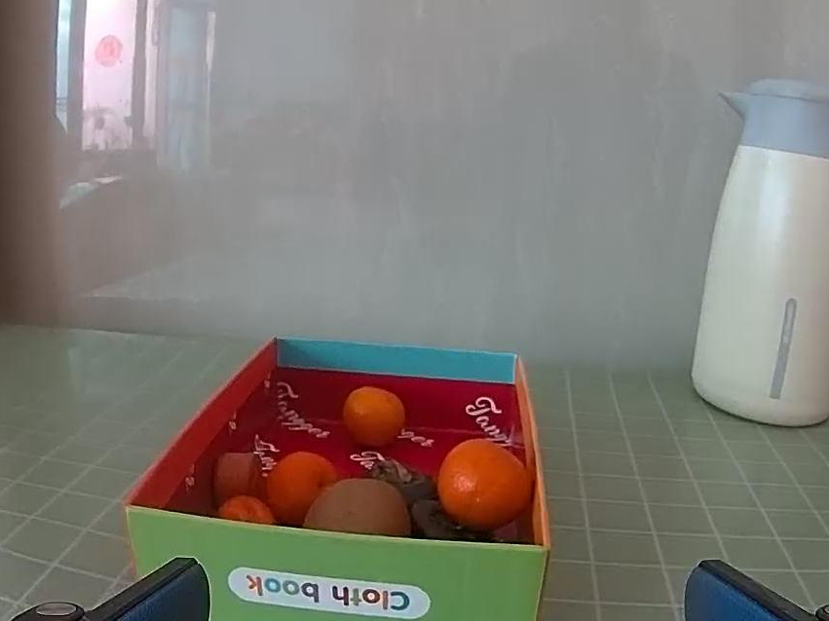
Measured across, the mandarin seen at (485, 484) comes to 4.1 cm.
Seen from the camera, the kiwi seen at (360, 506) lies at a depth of 30.4 cm.
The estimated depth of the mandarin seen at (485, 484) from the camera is 30.8 cm.
